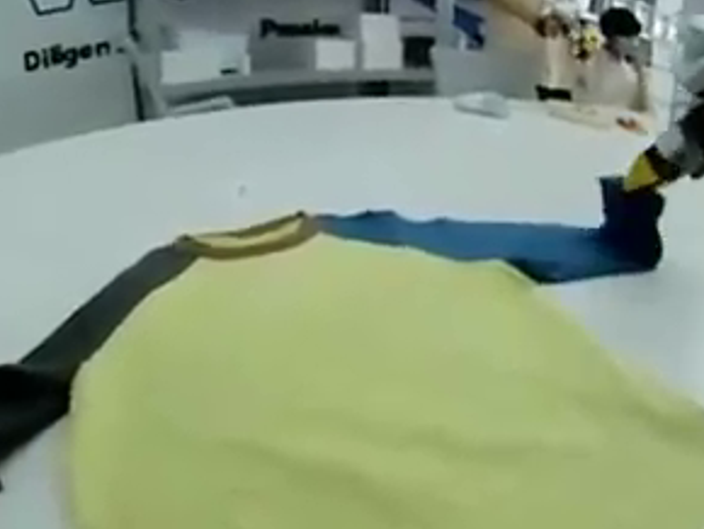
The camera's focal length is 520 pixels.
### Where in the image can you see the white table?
x=71, y=224

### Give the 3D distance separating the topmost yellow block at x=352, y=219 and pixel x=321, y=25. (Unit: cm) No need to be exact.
I don't see the topmost yellow block anywhere in the frame.

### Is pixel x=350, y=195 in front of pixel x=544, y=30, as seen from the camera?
Yes.

